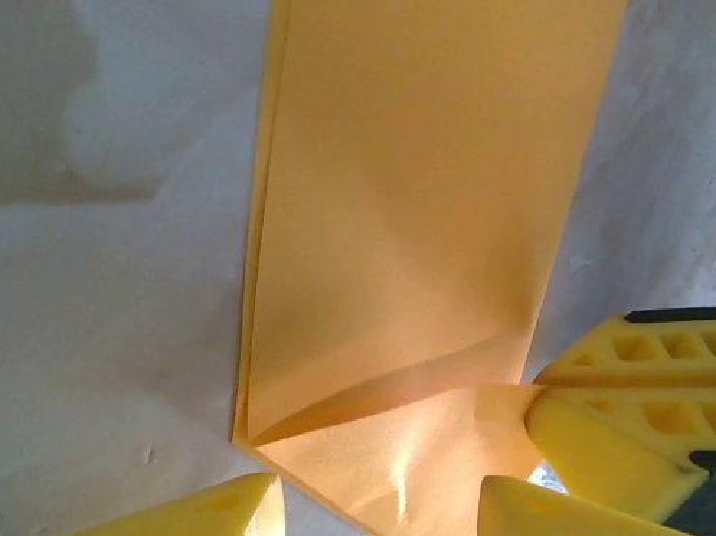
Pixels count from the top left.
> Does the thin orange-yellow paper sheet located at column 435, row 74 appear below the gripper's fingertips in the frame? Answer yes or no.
No
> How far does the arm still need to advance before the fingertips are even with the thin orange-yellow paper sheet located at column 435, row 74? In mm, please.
37
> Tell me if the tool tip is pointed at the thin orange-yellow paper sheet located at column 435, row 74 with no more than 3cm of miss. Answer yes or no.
No
